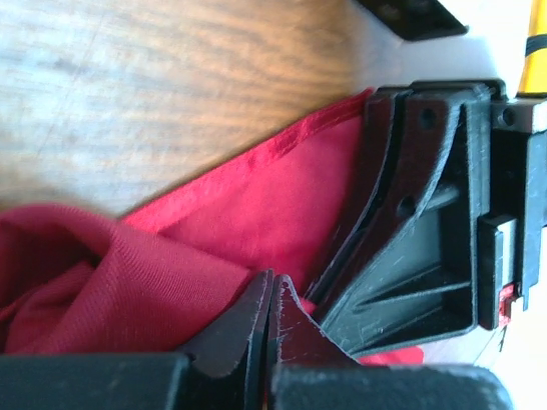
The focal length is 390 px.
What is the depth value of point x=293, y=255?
168 mm.
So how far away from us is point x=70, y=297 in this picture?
99 mm.
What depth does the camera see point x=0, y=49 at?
84 mm.
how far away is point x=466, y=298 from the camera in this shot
160 mm.
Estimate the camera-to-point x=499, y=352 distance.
717 mm.
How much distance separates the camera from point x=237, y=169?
137 mm.
